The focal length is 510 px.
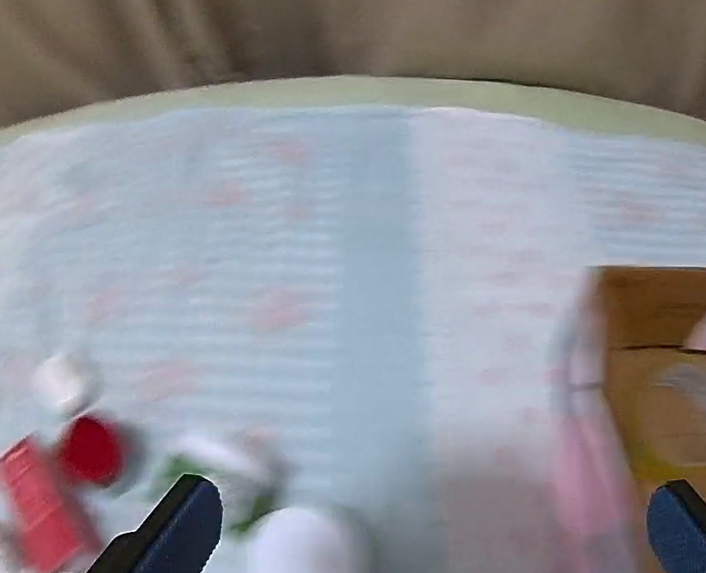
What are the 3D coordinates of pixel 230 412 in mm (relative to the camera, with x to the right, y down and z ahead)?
(-93, 91, 366)

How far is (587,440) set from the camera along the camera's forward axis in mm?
272

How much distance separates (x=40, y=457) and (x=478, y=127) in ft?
1.739

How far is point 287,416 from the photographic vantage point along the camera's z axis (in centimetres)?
36.3

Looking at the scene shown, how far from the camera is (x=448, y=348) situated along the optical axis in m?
0.389

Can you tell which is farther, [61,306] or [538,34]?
[538,34]

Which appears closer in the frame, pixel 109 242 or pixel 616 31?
pixel 109 242

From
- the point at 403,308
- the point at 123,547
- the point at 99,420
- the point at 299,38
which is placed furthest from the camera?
the point at 299,38

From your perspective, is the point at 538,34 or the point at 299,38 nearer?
the point at 538,34

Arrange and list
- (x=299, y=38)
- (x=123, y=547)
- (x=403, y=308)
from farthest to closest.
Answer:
1. (x=299, y=38)
2. (x=403, y=308)
3. (x=123, y=547)

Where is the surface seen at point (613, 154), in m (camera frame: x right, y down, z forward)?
(0.291, -0.160, 0.517)

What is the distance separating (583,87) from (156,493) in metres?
0.703

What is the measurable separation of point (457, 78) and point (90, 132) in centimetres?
49.1

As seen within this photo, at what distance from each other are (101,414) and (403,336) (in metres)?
0.255

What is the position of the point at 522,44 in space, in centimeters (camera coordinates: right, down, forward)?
(20.6, -32.2, 58.5)

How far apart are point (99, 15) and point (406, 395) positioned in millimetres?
668

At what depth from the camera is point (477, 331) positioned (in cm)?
39.6

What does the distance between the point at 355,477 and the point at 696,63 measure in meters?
0.736

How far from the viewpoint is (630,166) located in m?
0.507

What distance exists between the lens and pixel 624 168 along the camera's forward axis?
504mm

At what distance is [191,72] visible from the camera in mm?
690

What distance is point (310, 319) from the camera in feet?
1.348

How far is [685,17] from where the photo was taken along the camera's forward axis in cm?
52.7
